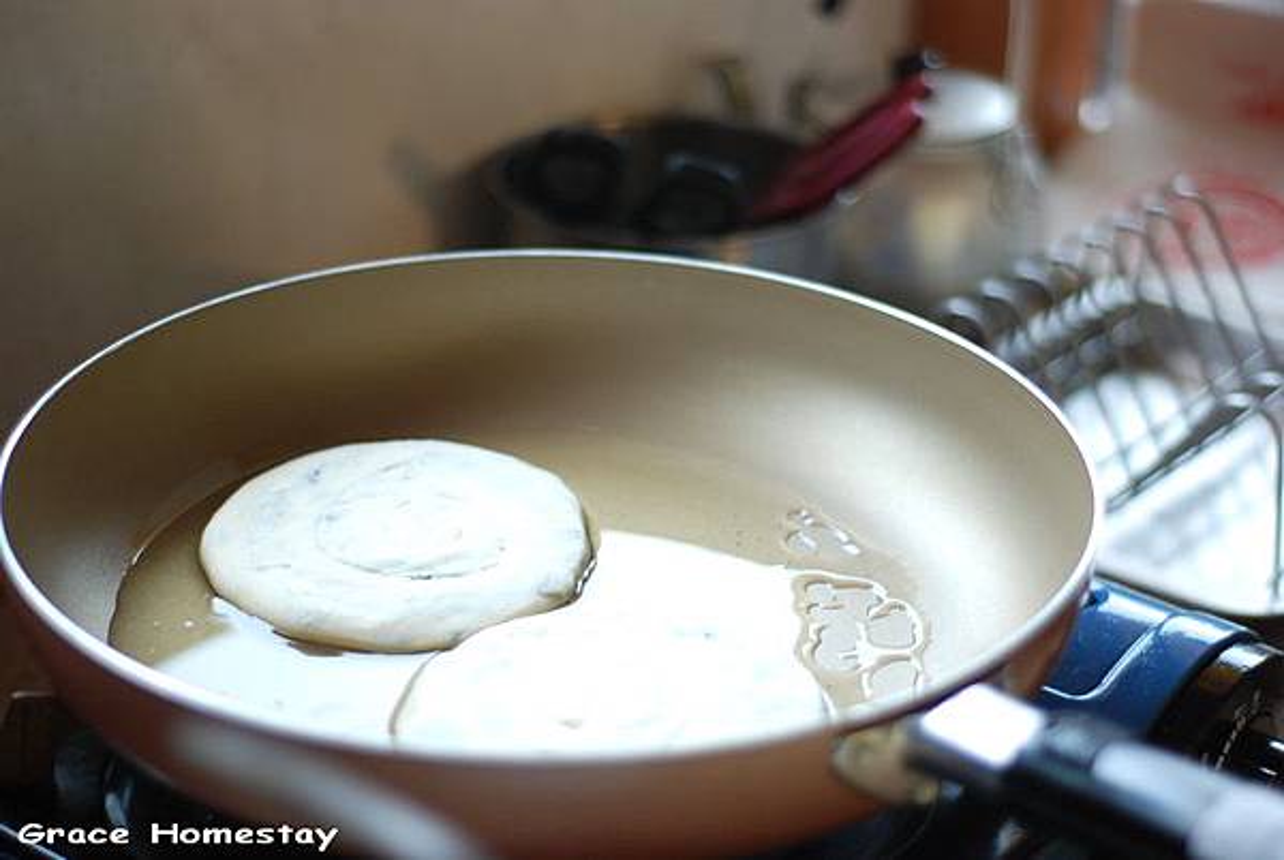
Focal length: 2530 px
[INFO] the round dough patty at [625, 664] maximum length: 11.9 cm
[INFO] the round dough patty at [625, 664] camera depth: 72.9 cm
